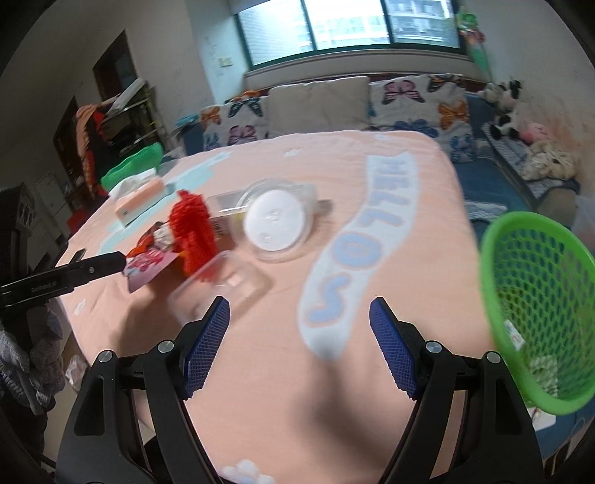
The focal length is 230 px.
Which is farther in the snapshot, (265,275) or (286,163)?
(286,163)

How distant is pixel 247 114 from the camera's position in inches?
47.41

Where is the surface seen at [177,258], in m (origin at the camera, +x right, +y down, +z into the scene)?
(-0.147, 0.022, 0.248)

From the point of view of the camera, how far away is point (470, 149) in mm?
894

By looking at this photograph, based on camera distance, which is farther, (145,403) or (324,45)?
(324,45)

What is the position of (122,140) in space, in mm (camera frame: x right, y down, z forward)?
(-1414, -799, 1291)

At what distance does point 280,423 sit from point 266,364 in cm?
5.3

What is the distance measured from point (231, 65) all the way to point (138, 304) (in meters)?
2.12

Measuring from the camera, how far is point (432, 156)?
0.37 meters

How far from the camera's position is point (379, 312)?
10.1 cm

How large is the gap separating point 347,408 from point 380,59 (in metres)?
2.09

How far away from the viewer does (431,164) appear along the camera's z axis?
1.156 ft

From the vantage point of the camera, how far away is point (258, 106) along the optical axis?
118.8cm

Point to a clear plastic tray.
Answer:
(223, 283)

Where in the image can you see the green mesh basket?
(536, 298)

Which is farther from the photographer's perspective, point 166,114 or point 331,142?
point 166,114

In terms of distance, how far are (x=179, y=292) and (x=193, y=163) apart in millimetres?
572

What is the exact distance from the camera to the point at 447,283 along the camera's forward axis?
0.18 meters

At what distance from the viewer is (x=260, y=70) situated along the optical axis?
168.9 cm
